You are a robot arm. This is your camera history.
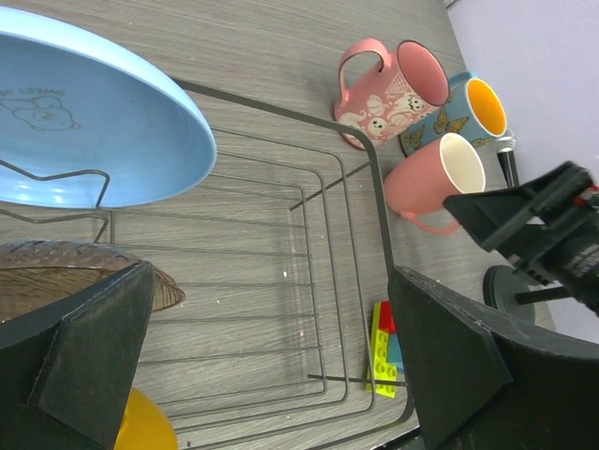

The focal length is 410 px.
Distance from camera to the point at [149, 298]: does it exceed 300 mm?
no

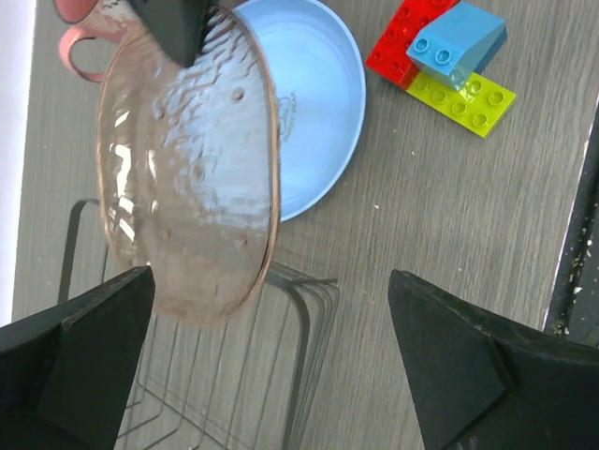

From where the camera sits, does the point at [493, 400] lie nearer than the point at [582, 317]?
yes

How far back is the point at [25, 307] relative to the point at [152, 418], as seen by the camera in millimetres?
146 mm

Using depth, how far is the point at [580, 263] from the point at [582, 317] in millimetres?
34 mm

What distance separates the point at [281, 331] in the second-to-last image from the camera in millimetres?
394 mm

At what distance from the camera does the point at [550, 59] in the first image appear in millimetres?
727 mm

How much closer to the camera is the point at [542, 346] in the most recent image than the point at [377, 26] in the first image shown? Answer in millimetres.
592 mm

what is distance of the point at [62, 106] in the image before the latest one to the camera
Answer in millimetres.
224 mm

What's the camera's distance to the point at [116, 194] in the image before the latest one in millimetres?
306 mm

